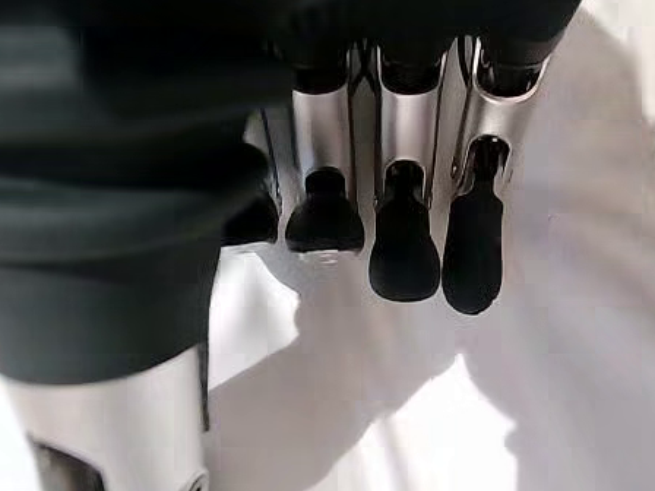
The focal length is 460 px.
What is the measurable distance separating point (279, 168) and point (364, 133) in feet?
0.08

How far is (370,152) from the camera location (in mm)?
123

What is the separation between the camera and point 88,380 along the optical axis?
0.07m

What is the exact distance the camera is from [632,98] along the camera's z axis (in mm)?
219

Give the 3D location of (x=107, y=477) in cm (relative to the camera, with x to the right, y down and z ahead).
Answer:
(-3.7, 3.9, 7.5)

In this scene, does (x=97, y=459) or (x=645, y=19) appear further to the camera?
(x=645, y=19)

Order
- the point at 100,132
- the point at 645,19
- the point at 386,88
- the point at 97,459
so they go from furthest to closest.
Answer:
the point at 645,19 > the point at 386,88 > the point at 97,459 > the point at 100,132

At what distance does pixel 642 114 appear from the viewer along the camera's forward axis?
215 mm

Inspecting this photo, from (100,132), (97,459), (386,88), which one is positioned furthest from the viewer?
(386,88)

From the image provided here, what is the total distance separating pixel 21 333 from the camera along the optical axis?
2.48 inches

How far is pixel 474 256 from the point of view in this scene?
11.5cm

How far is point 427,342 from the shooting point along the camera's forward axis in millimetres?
151

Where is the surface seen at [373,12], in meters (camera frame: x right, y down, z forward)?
(0.007, -0.032, 0.069)

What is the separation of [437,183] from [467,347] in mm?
61

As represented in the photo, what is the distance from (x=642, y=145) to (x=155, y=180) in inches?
8.74

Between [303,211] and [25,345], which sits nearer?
[25,345]

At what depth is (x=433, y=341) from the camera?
0.496 ft

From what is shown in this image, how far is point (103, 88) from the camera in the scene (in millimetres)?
47

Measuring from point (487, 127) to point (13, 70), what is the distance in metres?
0.09

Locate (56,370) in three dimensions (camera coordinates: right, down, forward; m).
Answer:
(-0.039, 0.018, 0.066)

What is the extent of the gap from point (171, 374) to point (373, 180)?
75 mm

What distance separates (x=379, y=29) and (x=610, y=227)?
163 mm

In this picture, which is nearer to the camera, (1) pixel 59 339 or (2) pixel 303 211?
(1) pixel 59 339
